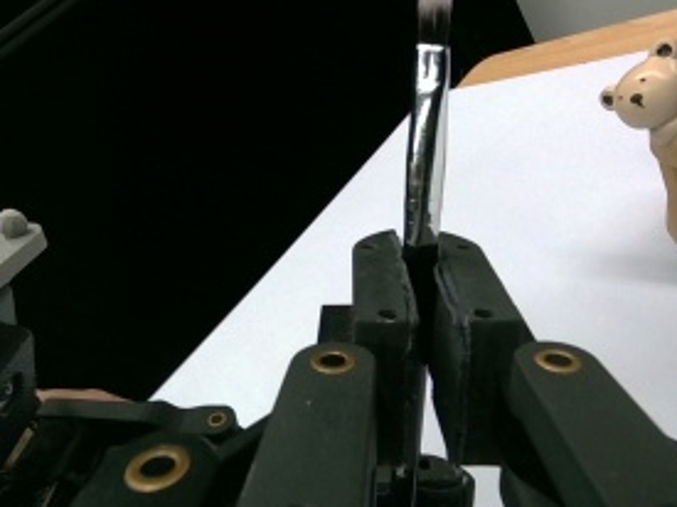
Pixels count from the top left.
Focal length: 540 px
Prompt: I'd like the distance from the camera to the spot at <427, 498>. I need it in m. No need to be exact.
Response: Approx. 0.11 m.

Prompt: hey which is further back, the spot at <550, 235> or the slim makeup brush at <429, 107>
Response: The spot at <550, 235>.

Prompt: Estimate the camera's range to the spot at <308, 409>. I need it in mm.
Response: Approx. 63 mm.

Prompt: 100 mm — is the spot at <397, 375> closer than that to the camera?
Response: Yes.

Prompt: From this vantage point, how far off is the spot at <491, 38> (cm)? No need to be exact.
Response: Approx. 138 cm.

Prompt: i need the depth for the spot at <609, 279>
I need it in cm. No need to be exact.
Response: Approx. 27 cm.

